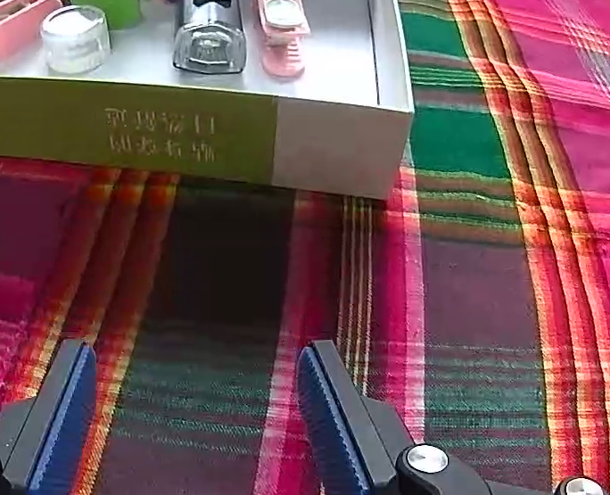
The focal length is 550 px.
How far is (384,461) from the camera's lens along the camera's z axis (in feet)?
0.267

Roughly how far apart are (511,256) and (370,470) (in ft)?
0.346

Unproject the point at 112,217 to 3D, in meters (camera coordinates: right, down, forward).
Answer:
(-0.057, -0.009, 0.158)

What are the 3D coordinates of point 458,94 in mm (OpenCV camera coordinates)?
(64, -60, 210)

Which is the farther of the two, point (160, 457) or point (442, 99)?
point (442, 99)

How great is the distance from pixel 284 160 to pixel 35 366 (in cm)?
9.0

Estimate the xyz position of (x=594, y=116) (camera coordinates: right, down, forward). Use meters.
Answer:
(0.130, -0.054, 0.213)

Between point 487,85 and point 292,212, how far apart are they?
111mm

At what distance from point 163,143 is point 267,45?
0.066m

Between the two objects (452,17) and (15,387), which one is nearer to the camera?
(15,387)

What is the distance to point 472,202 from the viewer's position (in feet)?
0.577

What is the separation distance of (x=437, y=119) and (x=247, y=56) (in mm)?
79

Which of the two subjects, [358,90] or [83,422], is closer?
[83,422]

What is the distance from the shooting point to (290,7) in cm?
19.4

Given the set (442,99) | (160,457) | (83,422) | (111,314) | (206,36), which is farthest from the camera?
(442,99)

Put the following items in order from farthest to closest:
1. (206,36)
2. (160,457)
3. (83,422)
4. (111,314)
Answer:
(206,36), (111,314), (160,457), (83,422)

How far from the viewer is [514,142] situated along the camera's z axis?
0.645 feet

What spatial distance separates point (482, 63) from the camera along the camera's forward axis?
227 mm

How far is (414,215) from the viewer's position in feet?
0.558

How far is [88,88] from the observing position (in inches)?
5.51

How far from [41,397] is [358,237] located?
0.102 meters

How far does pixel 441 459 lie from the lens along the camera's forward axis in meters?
0.082

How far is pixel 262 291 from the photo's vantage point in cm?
14.9
